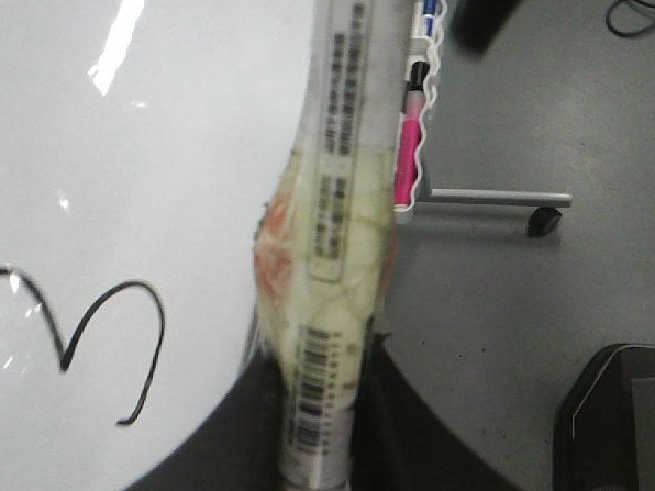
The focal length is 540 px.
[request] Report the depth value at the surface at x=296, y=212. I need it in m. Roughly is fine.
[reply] 0.09 metres.
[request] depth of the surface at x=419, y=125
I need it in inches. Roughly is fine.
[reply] 20 inches.
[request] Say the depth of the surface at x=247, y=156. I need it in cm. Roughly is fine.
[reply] 31 centimetres.
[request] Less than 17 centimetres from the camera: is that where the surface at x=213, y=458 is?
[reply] Yes.
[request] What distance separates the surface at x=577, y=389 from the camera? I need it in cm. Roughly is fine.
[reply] 97 centimetres.
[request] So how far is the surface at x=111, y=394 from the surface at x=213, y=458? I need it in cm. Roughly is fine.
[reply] 19 centimetres.
